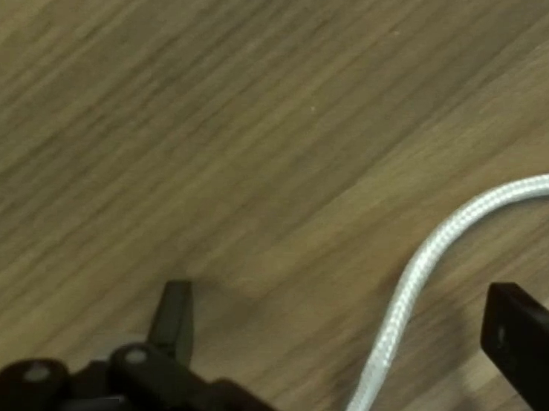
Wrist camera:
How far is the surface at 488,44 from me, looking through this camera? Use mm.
around 164 mm

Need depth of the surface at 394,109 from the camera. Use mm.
around 161 mm

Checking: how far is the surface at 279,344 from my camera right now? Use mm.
around 167 mm

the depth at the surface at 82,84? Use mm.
around 139 mm

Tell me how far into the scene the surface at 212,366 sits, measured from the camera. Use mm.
around 163 mm

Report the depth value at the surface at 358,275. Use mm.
around 169 mm

